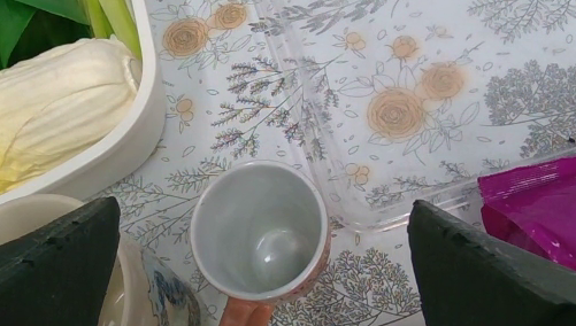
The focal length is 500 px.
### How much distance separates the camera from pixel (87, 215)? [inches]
~4.9 inches

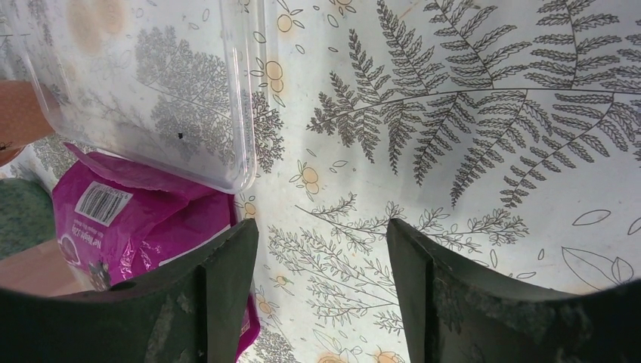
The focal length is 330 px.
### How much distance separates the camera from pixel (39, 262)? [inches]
~13.2 inches

